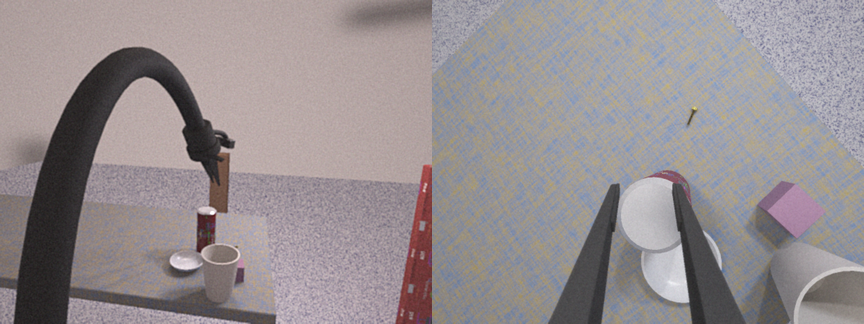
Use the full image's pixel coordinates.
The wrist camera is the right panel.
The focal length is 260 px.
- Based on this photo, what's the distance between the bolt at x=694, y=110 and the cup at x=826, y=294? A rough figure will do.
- 24 cm
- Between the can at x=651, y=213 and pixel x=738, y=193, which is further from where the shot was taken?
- pixel x=738, y=193
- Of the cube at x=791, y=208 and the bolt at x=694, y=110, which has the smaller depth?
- the cube
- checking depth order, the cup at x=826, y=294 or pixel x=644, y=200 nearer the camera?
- pixel x=644, y=200
